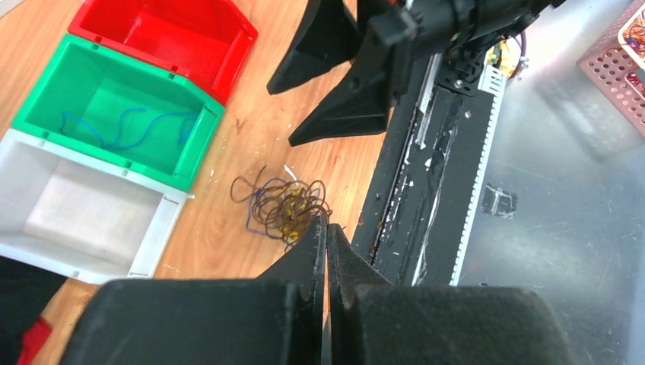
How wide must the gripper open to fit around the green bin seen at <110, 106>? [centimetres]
Just about 12.0 cm.
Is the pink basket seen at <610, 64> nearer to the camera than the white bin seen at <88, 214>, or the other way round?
The closer one is the white bin.
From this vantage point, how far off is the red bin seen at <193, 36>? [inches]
18.4 in or so.
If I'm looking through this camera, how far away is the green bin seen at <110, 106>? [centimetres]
43.3 cm from the camera.
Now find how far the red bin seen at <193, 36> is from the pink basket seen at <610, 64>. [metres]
Straight line: 0.654 m.
